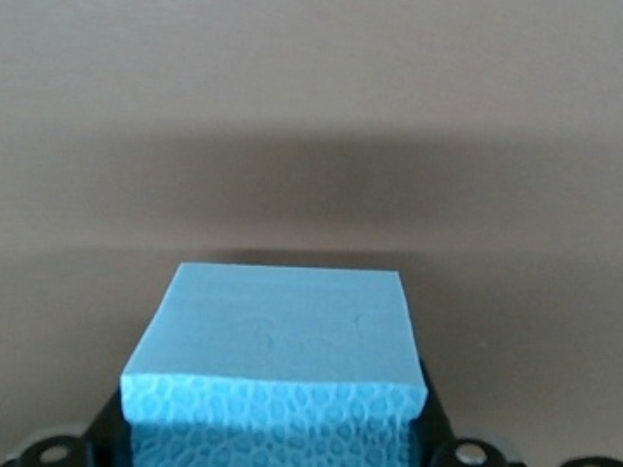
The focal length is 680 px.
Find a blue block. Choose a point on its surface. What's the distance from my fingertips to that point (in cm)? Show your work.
Where the fingertips would meet: at (280, 390), depth ≈ 16.4 cm
Blue block: at (273, 388), depth ≈ 13.0 cm
Ahead = object depth − fingertip depth = 13.0 − 16.4 = -3.4 cm
Right of the fingertips ≈ 0.1 cm
Down from the fingertips ≈ -1.4 cm
Straight-line distance = √(ahead² + right² + down²) = √((-3.4)² + 0.1² + (-1.4)²) = 3.7 cm
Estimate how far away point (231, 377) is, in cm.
12.9
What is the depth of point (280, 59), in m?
0.217
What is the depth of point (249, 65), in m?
0.216
